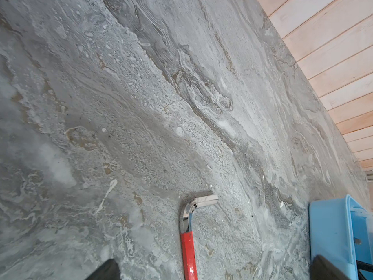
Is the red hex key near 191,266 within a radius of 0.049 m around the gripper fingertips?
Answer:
no
